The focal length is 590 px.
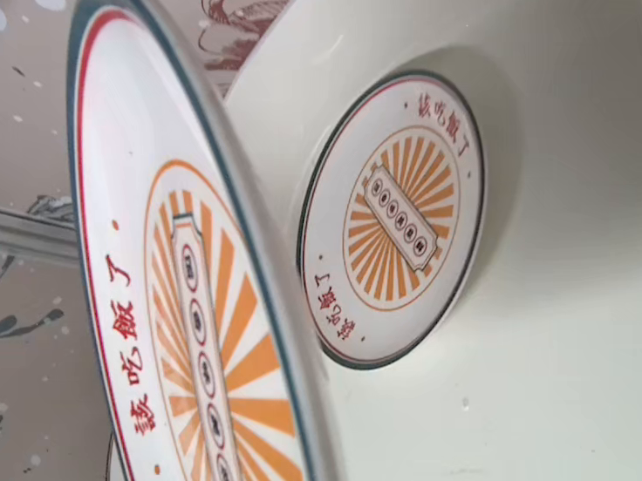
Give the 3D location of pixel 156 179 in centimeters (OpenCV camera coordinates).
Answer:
(-4.4, -1.5, 16.5)

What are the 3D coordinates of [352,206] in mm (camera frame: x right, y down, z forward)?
(23, -20, 403)

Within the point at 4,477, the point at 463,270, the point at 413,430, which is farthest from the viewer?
the point at 4,477

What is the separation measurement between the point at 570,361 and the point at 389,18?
0.22 meters

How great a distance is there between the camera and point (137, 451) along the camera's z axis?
0.22 meters

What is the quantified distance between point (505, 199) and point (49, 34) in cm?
40.8

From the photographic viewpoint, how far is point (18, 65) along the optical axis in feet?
1.79

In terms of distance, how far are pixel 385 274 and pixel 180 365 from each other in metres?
0.20

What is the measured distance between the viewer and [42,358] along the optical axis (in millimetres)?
785

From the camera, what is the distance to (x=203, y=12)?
0.48 m

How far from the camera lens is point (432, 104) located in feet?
1.17

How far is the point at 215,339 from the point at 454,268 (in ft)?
0.63

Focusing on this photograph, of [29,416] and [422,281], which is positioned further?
[29,416]

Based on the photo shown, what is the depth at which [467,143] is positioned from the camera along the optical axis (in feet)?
1.07

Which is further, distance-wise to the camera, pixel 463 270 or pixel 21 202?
pixel 21 202

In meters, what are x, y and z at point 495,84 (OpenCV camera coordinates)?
(0.098, -0.081, 0.328)

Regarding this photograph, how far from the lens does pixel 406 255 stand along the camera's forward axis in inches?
13.78

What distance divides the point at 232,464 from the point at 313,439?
90 millimetres

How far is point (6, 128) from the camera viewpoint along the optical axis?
629 mm

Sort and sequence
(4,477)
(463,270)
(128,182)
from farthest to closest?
(4,477) > (463,270) > (128,182)

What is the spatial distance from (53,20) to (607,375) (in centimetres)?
47.6

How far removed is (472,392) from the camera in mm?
300
